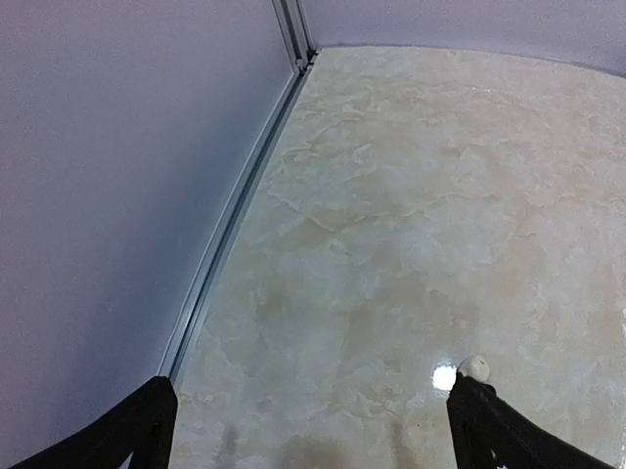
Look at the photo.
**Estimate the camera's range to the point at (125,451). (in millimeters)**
62 mm

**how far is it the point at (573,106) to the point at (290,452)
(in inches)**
16.4 in

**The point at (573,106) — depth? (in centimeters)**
26.9 cm

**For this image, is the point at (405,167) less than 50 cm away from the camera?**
Yes

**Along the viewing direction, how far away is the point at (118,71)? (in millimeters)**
188 mm

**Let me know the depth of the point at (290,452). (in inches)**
6.7 in

